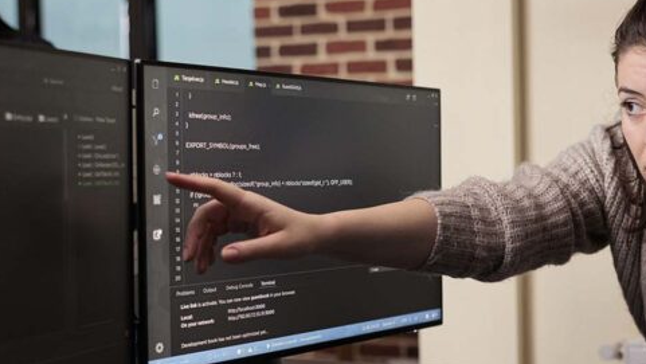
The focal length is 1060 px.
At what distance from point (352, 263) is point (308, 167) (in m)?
0.16

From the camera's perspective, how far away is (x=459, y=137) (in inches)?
121

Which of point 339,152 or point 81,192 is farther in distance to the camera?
point 339,152

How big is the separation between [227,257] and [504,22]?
79.4 inches

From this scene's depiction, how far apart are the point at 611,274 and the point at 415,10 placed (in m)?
0.98

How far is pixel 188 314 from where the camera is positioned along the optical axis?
1298mm

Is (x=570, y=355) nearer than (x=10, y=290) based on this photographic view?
No

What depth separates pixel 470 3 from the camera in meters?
3.08

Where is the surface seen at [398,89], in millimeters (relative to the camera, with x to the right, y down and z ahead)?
(111, -136, 1563)

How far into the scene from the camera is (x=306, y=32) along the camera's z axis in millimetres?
3923

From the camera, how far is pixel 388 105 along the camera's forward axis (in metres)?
1.55

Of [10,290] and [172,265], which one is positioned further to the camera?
[172,265]

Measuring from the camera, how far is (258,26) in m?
4.02

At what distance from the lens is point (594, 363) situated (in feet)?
9.84

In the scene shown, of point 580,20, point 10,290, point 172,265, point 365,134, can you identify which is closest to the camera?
point 10,290

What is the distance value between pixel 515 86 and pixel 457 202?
1.54 m

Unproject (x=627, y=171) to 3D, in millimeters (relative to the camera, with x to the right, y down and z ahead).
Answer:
(490, -18, 1662)

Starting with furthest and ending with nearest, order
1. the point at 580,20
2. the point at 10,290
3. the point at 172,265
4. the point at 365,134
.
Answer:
the point at 580,20
the point at 365,134
the point at 172,265
the point at 10,290

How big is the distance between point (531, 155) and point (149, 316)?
198 centimetres

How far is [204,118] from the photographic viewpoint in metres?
1.30

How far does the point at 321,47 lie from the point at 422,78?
81 centimetres

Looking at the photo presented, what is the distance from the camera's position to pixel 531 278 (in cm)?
308

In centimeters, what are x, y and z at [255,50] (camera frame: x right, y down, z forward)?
(-24, -49, 403)
